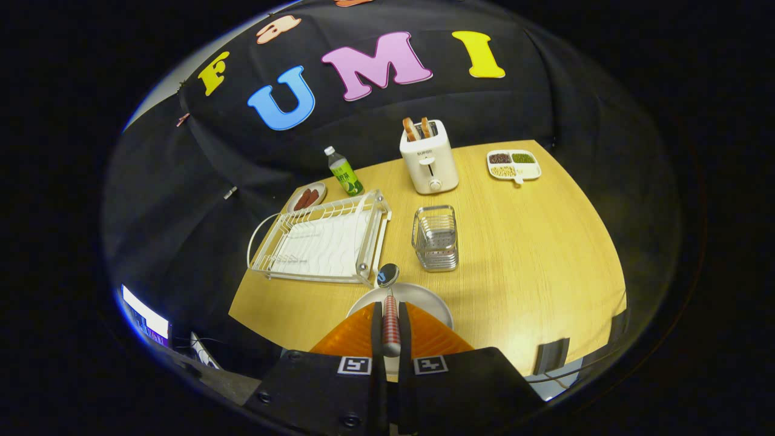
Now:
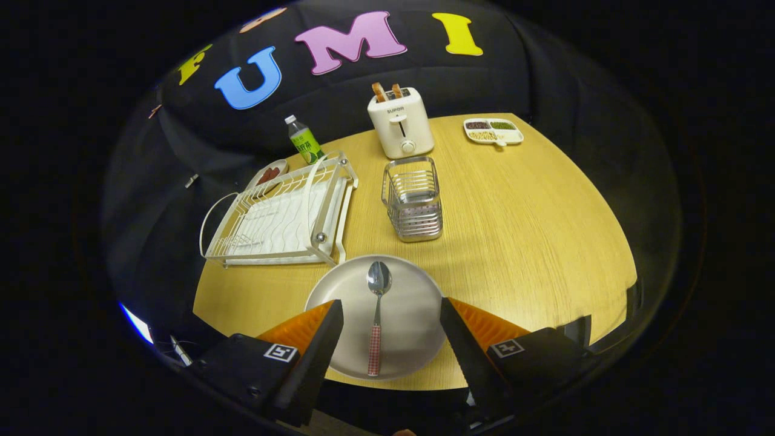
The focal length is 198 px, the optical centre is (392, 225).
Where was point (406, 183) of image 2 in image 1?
[432, 224]
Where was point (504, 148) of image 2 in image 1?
[521, 184]
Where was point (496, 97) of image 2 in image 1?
[519, 122]
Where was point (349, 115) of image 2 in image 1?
[380, 141]
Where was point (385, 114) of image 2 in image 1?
[416, 156]
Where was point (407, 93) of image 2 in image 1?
[434, 129]
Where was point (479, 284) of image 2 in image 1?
[481, 309]
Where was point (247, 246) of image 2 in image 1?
[291, 262]
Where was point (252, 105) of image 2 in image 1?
[288, 126]
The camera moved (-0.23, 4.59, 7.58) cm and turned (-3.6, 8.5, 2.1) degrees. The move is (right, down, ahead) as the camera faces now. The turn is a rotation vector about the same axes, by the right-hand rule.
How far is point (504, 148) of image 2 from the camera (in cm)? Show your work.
In image 1: (521, 184)
Lens distortion: too large to triangulate
Depth ≈ 37.8 cm
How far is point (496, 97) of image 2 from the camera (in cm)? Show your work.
In image 1: (519, 122)
Lens distortion: too large to triangulate
Depth ≈ 56.1 cm
